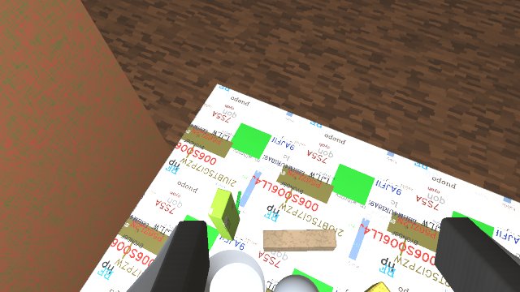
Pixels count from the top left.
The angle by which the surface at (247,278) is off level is 0 deg.
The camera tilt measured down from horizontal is 63 deg.
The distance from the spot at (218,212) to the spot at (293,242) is 119 mm.
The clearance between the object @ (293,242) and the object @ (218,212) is 37 mm.
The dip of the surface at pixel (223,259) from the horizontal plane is 85 deg.
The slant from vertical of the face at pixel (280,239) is 90 deg.
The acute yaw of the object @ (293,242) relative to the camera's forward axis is 86 deg.
